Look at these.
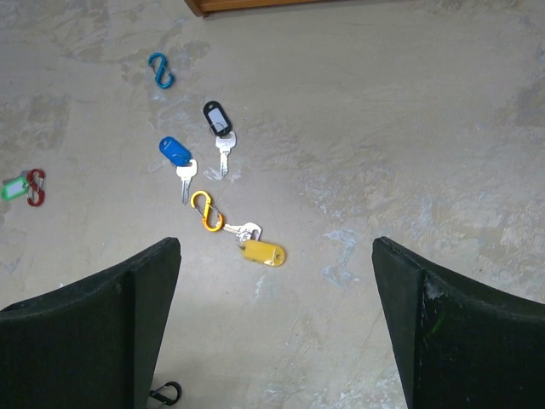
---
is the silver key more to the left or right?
Left.

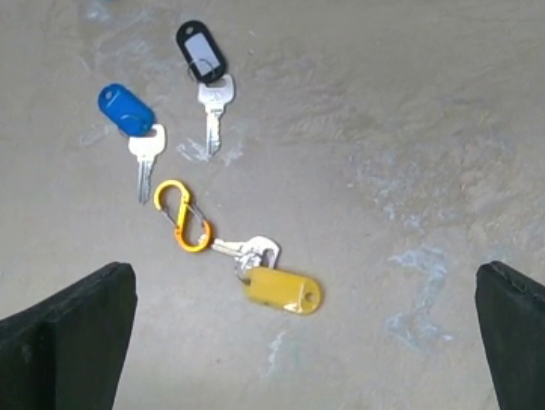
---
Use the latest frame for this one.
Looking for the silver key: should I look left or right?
Left.

